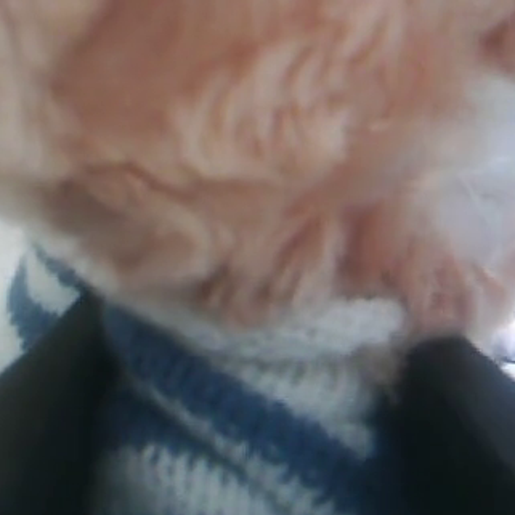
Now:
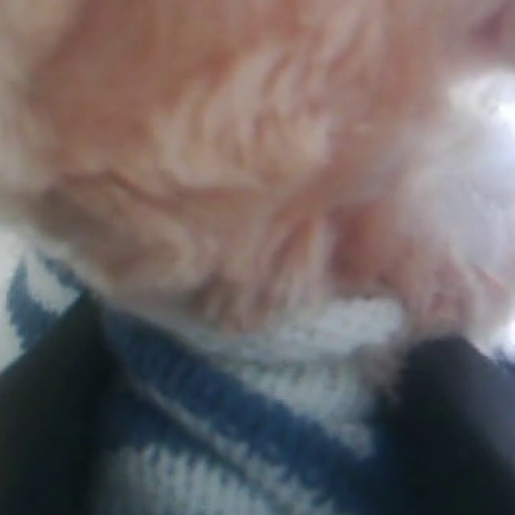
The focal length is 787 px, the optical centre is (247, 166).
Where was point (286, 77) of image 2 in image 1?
moved
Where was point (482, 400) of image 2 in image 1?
on the gripper
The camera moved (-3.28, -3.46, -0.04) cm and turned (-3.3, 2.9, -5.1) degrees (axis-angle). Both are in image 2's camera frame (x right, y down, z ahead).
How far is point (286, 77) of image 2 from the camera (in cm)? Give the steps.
Same point in image 1: it moved, so can't triangulate
Depth ≈ 7.9 cm
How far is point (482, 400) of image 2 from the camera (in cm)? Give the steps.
Same point in image 1: it moves with the camera, so can't triangulate
Depth ≈ 8.1 cm
